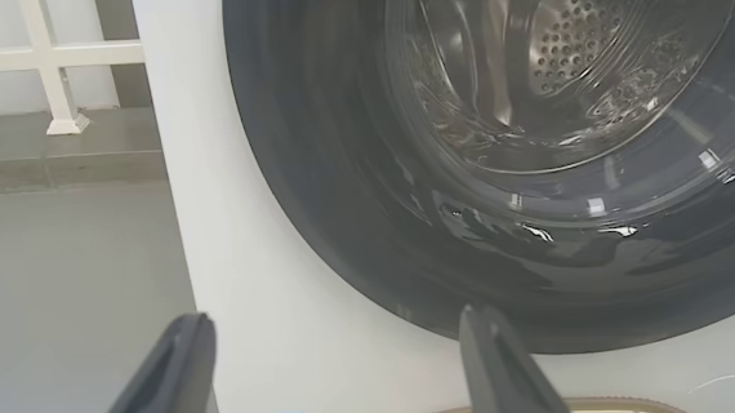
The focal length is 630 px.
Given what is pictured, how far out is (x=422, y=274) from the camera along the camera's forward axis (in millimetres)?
458

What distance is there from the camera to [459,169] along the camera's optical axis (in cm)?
46.7

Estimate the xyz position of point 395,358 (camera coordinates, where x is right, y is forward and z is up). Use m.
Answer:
(0.021, 0.535, -0.127)

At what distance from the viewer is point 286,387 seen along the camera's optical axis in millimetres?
537

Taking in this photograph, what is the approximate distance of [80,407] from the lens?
0.714 metres

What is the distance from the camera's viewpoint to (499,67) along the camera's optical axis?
1.564 ft

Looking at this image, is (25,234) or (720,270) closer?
(720,270)

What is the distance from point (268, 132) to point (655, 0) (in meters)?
0.291

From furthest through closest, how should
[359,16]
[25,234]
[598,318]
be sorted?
[25,234] → [598,318] → [359,16]

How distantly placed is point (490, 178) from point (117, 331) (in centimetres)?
57.0

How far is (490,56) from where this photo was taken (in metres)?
0.472

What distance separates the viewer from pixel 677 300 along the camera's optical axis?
490 millimetres

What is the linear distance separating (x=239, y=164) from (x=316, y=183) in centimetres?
5.6

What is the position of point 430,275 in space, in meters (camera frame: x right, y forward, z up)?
(0.043, 0.459, -0.050)

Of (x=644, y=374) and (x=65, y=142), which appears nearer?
(x=644, y=374)

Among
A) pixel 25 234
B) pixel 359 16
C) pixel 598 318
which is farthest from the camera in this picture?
pixel 25 234

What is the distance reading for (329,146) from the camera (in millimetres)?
411

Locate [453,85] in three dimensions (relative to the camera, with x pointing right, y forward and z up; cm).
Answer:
(6.1, 47.1, 8.7)

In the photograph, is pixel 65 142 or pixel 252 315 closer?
pixel 252 315

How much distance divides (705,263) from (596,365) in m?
0.143

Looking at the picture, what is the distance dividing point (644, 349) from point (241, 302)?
35.2 cm

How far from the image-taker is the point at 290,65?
382mm

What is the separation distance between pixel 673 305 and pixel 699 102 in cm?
15.5
